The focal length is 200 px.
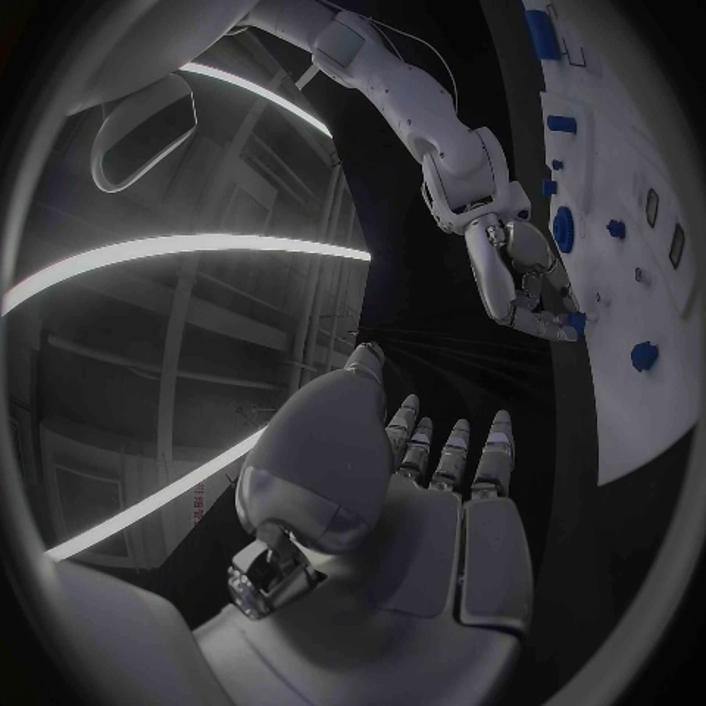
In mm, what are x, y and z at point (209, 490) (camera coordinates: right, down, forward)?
(-1710, 1267, 1750)

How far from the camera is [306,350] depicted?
2478 mm

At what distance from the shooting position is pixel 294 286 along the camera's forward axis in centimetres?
260.0

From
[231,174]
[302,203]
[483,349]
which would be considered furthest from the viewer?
[302,203]

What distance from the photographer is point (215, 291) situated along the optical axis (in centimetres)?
187.0

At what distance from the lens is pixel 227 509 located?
68.3 cm

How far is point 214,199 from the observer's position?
167.4cm

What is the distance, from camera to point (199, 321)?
166.7 centimetres

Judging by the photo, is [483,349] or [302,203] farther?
[302,203]

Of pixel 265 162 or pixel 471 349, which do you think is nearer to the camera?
pixel 471 349

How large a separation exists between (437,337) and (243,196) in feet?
8.252

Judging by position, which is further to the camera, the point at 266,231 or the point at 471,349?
the point at 266,231

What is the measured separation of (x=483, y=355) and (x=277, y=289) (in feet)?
7.732

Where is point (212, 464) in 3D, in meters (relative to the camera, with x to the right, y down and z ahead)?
(-1.142, 0.695, 1.255)

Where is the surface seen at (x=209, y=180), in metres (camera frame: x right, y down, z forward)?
(-1.692, -1.606, 1.594)

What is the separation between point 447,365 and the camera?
102.5cm

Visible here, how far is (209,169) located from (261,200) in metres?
0.748

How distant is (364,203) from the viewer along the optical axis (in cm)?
152.3

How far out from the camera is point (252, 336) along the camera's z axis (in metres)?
2.097

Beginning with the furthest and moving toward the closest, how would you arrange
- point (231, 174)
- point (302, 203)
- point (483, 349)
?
1. point (302, 203)
2. point (231, 174)
3. point (483, 349)

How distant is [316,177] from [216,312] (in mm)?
2255

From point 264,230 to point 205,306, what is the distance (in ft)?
3.558

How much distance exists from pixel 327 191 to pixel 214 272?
1.998 metres
